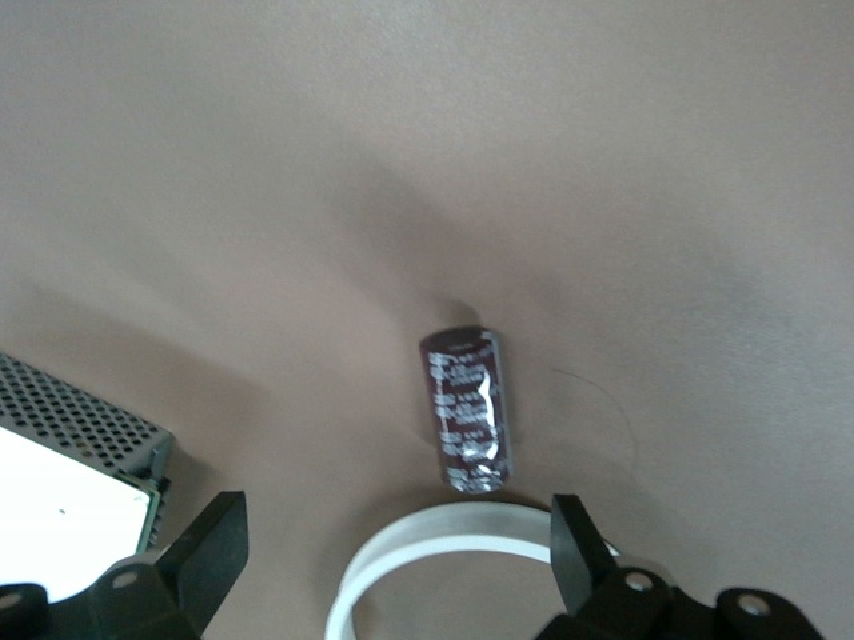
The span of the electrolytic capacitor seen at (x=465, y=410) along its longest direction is 0.066 m.
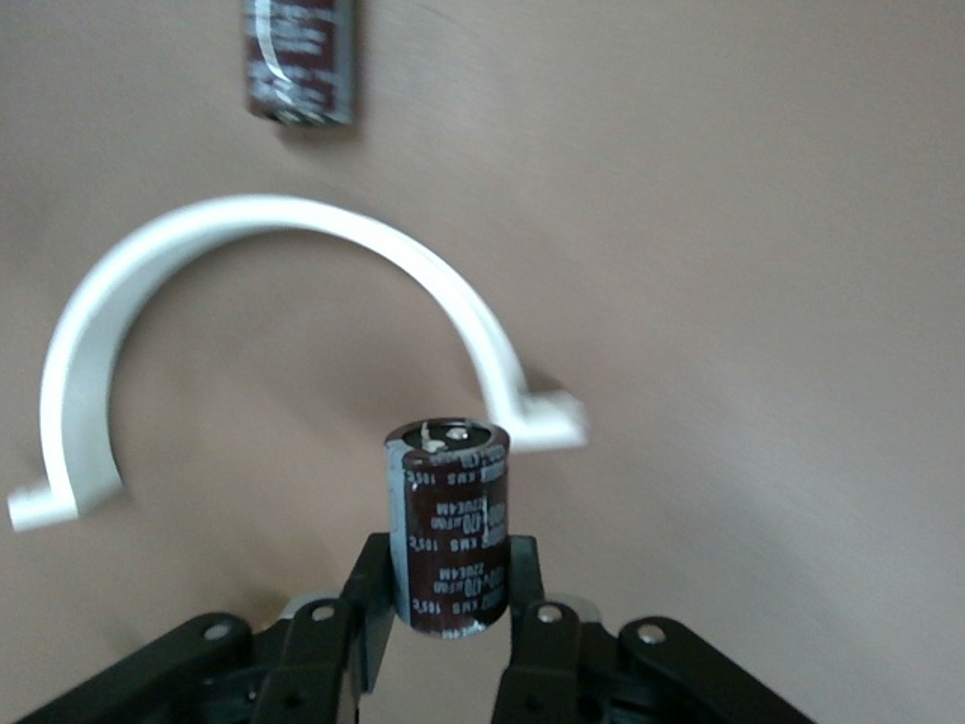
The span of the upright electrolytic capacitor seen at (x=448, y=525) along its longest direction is 0.051 m.
